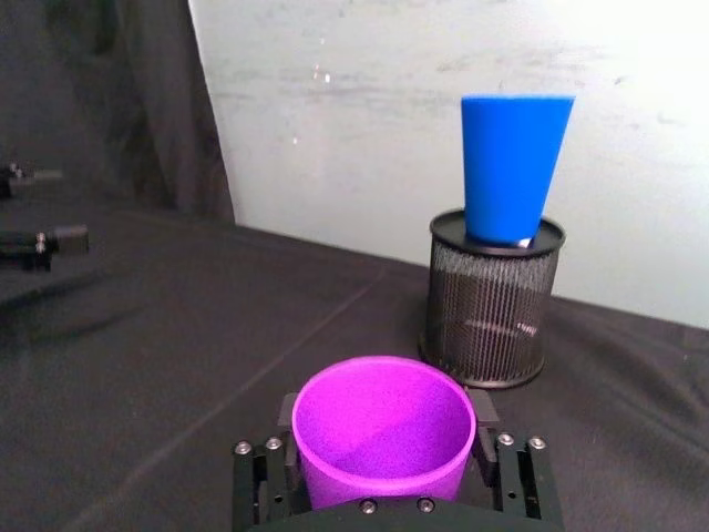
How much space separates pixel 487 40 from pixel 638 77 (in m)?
0.197

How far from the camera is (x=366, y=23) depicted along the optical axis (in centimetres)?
69.6

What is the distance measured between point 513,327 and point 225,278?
0.955 ft

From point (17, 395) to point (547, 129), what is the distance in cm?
36.6

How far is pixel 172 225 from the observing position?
0.606 m

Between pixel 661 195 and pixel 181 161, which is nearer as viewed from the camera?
pixel 661 195

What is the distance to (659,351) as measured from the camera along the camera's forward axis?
0.319 m

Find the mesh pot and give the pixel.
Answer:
(489,311)

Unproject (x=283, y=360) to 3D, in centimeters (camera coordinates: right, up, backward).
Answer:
(-5.1, -6.8, -31.6)

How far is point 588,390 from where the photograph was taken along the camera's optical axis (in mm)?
281

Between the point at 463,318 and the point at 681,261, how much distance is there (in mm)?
462

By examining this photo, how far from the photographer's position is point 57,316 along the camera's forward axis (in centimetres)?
38.0

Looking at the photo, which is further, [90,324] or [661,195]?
[661,195]

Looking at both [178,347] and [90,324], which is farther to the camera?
[90,324]

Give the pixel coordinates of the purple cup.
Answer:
[383, 428]

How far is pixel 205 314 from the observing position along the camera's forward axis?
38.1 centimetres

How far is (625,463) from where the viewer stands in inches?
9.00

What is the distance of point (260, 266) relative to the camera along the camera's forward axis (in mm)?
476

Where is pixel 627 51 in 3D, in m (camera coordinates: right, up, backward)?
(0.330, 0.260, -0.521)
